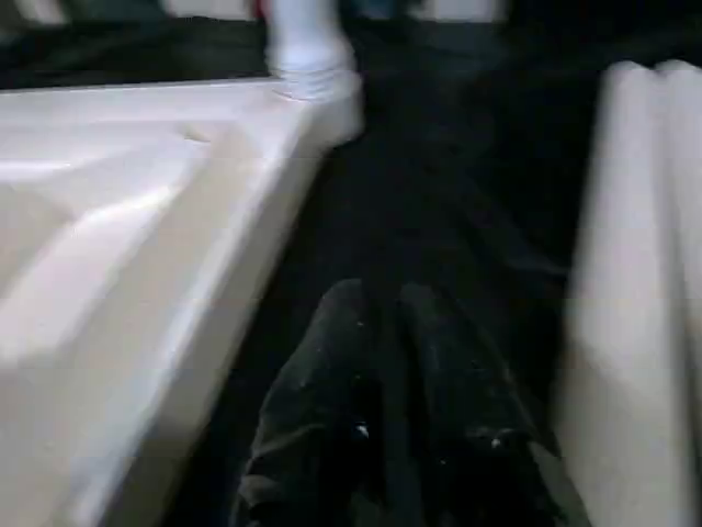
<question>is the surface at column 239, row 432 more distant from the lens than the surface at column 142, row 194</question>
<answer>nope</answer>
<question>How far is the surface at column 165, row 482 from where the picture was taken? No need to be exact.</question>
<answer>15 centimetres</answer>
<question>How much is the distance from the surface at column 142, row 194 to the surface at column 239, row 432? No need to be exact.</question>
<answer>18 centimetres</answer>
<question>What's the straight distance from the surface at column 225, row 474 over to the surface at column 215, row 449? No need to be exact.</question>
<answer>1 centimetre</answer>
